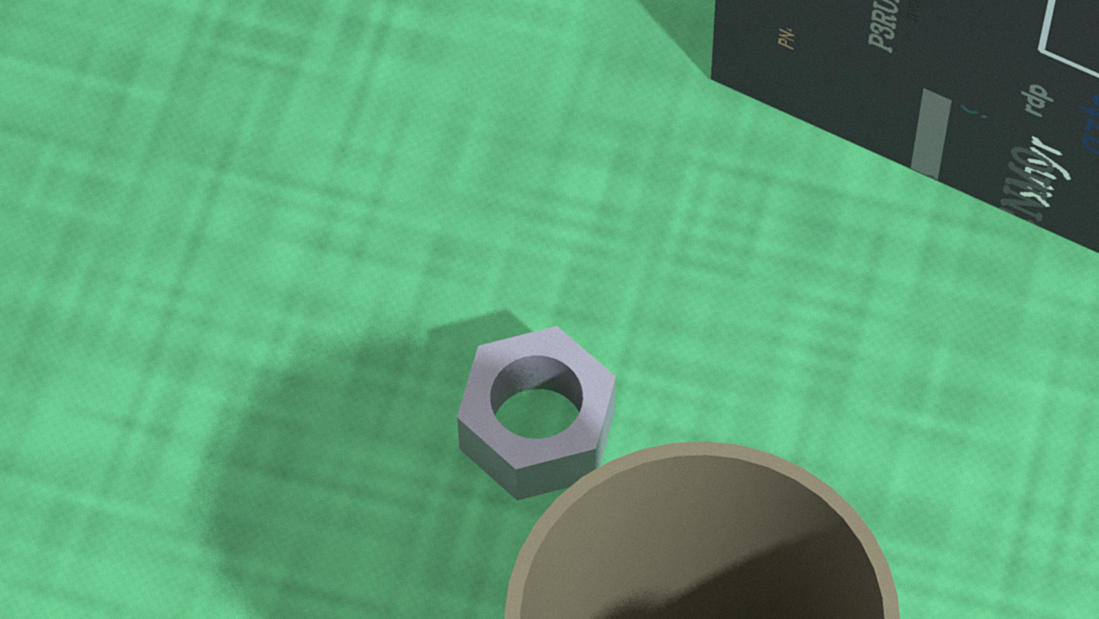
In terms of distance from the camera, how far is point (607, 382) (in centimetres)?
77.3

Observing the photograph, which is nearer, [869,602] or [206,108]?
[869,602]

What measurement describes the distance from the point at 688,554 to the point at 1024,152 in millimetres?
139

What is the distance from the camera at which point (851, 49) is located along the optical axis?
78.6cm

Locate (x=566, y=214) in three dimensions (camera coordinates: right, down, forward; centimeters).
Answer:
(0.4, -2.3, 81.3)

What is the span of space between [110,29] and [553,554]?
22.4cm

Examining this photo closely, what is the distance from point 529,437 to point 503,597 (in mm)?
40

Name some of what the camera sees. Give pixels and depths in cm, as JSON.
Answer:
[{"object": "nut", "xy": [531, 371], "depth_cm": 78.3}]

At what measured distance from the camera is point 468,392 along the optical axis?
77.2cm

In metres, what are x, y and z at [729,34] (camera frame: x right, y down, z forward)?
(0.042, -0.065, 0.807)

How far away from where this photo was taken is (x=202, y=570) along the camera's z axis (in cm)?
77.1

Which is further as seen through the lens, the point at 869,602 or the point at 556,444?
the point at 556,444

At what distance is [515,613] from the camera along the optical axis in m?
0.665

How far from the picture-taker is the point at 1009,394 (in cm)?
78.9

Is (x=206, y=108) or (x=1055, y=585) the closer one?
(x=1055, y=585)

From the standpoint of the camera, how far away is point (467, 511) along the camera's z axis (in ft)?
2.550

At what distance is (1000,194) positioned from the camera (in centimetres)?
80.6

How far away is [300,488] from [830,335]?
0.128 meters
